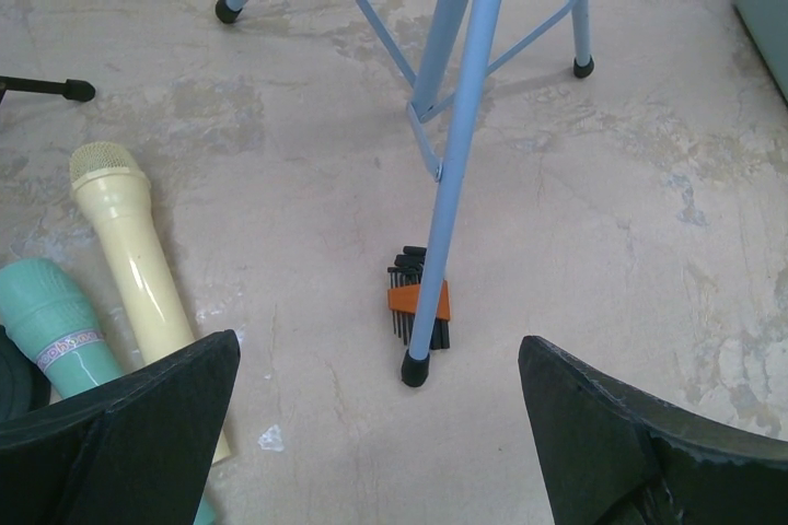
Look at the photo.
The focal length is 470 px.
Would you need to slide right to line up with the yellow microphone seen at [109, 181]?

No

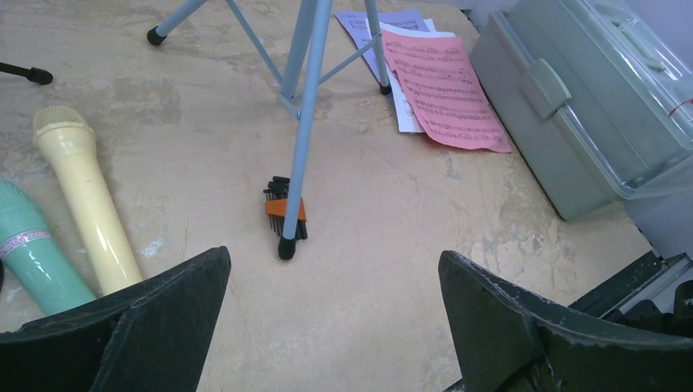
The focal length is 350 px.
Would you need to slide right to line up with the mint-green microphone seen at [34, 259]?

No

